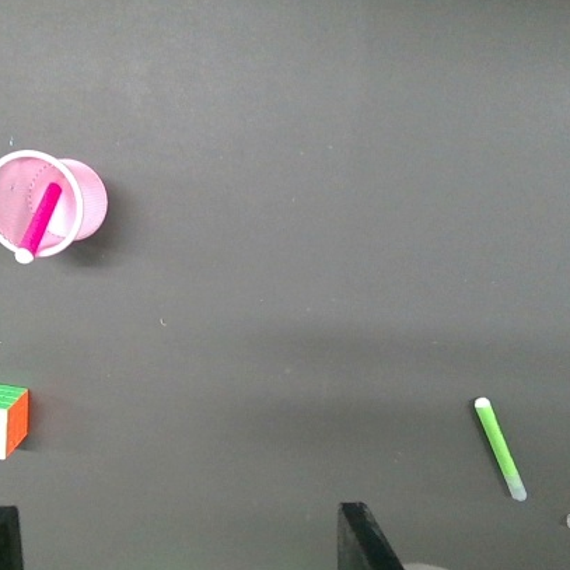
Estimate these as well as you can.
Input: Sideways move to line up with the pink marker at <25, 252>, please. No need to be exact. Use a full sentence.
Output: Measured sideways from the fingers, the position of the pink marker at <25, 252> is 15 centimeters to the left.
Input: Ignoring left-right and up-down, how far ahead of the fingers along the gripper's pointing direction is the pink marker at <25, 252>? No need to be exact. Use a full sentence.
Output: Looking down the gripper's axis, the fingertips are behind the pink marker at <25, 252> by 31 centimeters.
